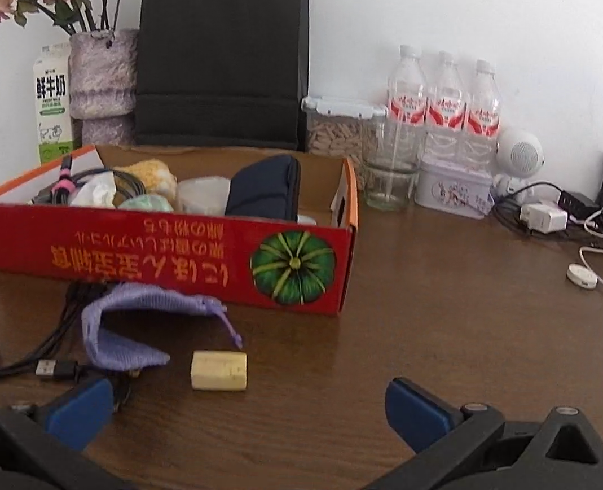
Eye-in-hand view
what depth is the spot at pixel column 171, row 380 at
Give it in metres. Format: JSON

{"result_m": 0.228}

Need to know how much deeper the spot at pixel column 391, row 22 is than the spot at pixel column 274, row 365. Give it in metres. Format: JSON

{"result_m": 0.347}

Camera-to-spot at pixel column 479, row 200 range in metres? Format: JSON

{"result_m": 0.544}

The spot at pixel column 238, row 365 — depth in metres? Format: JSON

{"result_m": 0.229}

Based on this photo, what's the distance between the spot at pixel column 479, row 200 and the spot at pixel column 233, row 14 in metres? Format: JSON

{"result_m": 0.425}

